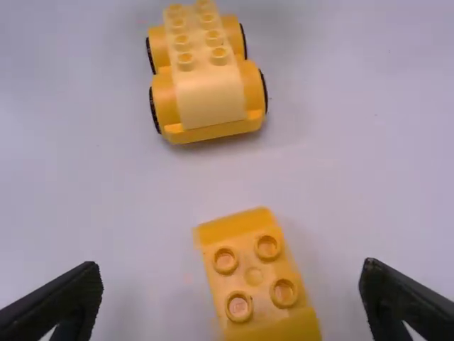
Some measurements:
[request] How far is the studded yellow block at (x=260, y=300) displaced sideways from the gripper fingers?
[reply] right 0.01 m
